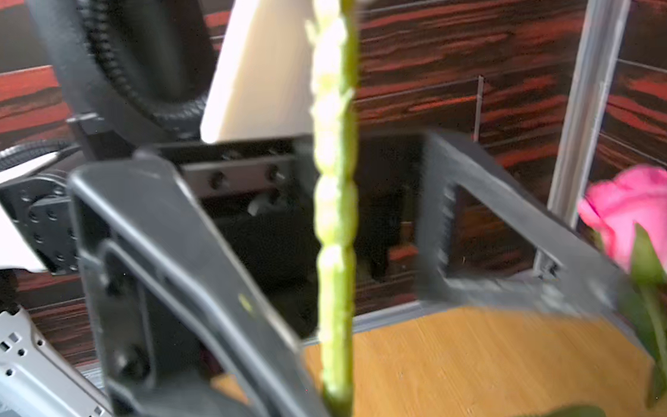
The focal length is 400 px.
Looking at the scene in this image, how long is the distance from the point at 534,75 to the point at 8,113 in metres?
0.80

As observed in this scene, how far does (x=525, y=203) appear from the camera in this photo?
134mm

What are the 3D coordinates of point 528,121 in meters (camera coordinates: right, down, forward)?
(0.344, -0.140, 0.735)

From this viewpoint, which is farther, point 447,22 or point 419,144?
point 447,22

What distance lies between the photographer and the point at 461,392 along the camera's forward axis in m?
0.62

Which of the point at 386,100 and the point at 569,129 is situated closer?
the point at 386,100

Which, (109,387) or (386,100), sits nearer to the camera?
(109,387)

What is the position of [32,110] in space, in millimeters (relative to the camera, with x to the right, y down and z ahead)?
(-417, -125, 551)

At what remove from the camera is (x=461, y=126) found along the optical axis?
70.9 centimetres

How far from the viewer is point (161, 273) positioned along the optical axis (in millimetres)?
82

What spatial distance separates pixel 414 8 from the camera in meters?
0.61

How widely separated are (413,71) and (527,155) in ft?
0.92

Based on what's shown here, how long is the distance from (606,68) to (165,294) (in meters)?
0.80

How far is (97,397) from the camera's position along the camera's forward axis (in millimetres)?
387

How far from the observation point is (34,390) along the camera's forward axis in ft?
1.14

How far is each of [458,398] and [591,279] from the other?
55.9cm

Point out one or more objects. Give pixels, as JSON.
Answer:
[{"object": "long pink flower stem", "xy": [336, 263]}]

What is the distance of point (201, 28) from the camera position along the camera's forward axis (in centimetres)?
17.2
